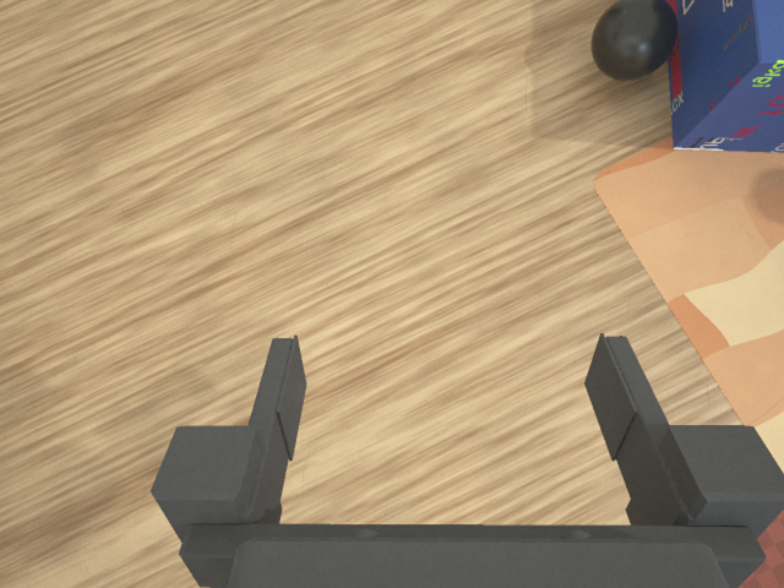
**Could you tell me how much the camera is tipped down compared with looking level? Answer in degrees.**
about 77 deg

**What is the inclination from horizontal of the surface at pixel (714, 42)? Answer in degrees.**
about 90 deg

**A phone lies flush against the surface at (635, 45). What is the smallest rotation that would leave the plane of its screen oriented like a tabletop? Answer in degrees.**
about 51 deg

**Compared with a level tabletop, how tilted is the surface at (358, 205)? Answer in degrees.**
about 0 deg

